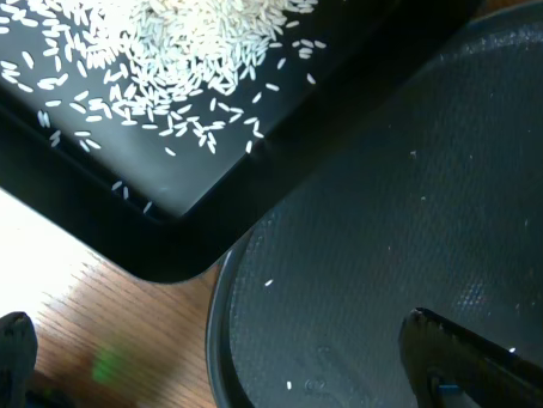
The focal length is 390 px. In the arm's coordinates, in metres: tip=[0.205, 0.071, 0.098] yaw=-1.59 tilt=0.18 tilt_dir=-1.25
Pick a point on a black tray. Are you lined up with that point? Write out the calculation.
Black tray: at (212, 192)
Where the gripper would land: (182, 177)
Gap right in the picture: about 0.015 m
Gap up in the picture: about -0.009 m
Picture right, in the arm's axes = (cos(yaw), sin(yaw)) = (cos(-1.59), sin(-1.59)) = (-0.019, -1.000)
Picture up, in the arm's axes = (-sin(yaw), cos(yaw)) = (1.000, -0.019)
Move = gap right * picture right + gap up * picture up = 0.015 * (-0.019, -1.000) + (-0.009) * (1.000, -0.019) = (-0.009, -0.015) m
Target = tip + move = (0.205, 0.071) + (-0.009, -0.015) = (0.196, 0.056) m
Distance to move = sqrt((-0.009)^2 + (-0.015)^2) = 0.017 m
Lined up (within 0.02 m)? 0.017 < 0.02, so yes
